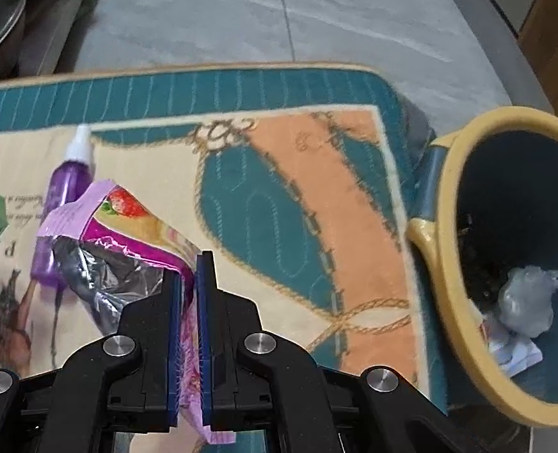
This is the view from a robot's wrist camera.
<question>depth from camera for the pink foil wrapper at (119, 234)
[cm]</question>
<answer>11.6 cm</answer>
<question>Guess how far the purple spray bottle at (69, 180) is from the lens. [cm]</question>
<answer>24.3 cm</answer>
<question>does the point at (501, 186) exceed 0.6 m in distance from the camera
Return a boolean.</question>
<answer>false</answer>
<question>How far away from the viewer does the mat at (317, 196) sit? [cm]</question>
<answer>27.7 cm</answer>
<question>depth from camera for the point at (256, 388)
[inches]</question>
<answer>2.8 in</answer>
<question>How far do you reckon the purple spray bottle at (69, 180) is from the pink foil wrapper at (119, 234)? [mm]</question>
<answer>162 mm</answer>
